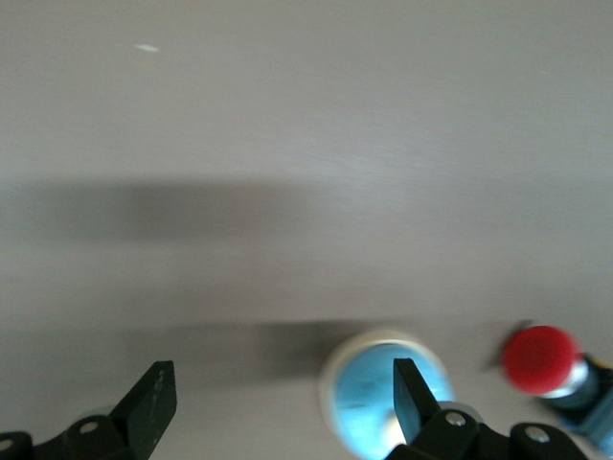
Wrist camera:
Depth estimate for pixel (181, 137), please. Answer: 18.1 centimeters
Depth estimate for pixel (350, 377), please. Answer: 17.7 centimeters
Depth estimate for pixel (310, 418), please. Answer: 20.3 centimeters
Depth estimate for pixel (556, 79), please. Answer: 19.4 centimeters
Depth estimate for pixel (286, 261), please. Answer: 19.2 centimeters
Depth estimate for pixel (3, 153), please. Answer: 17.5 centimeters
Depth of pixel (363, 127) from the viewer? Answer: 18.8 centimeters
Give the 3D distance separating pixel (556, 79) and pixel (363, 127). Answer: 10.7 centimeters
